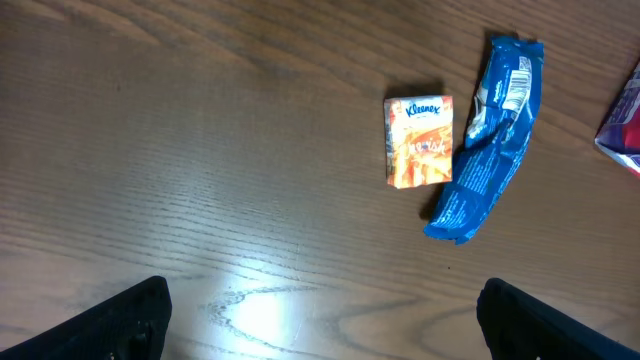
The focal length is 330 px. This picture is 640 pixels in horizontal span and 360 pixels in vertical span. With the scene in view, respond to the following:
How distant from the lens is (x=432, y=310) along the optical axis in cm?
34.4

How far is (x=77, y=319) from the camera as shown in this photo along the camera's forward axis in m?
0.067

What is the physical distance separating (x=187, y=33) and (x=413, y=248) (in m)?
0.273

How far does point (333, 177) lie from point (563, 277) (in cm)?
30.4

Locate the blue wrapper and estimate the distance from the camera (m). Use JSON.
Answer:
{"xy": [490, 135], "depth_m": 0.286}

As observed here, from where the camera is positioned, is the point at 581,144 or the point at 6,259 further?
the point at 581,144

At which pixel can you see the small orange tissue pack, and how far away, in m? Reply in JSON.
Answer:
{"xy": [420, 141], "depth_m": 0.267}

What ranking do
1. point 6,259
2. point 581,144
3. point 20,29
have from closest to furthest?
1. point 20,29
2. point 6,259
3. point 581,144

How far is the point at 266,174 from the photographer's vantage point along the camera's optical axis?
276mm

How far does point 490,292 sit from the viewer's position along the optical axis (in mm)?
90

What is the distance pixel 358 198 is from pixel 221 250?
0.426 feet

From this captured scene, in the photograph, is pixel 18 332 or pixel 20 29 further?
pixel 18 332

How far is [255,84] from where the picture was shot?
0.258 meters

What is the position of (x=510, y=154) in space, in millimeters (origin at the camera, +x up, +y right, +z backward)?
(23, 166, -284)

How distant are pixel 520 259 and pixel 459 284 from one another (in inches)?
2.97

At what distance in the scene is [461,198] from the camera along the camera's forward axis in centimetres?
28.7

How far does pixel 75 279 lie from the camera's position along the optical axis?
264 millimetres

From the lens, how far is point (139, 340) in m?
0.083

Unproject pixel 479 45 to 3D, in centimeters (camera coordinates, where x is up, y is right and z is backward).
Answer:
(12.1, 14.1, -28.8)
